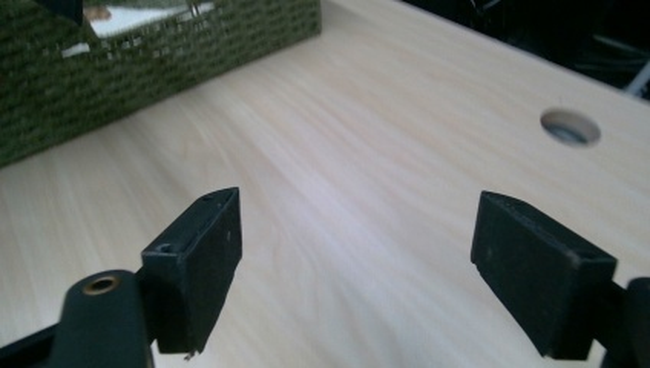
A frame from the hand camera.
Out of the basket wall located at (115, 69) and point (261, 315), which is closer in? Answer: Point (261, 315)
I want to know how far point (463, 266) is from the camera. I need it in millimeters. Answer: 221 mm
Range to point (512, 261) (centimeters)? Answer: 8.1 cm
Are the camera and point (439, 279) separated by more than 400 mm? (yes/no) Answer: No
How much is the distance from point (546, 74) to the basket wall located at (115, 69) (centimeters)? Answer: 42.5 cm
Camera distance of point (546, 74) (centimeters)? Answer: 34.9 cm
